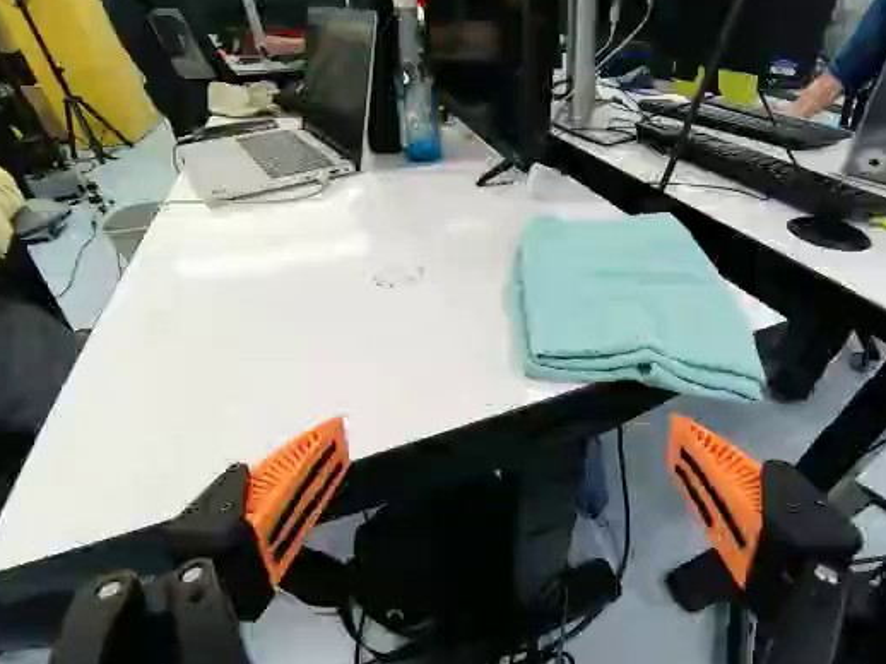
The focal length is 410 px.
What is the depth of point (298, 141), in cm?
76.7
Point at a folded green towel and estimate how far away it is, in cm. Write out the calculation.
Location: (633, 296)
Edges: (509, 286), (743, 311)
Size in pixels = sqrt((743 - 509)^2 + (311 - 286)^2) = 235 px
Actual size: about 22.1 cm
Depth = focal length * actual size / size in pixels = 410 * 22.1 / 235 = 38.6 cm
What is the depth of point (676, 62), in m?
0.696
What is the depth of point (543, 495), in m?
0.477
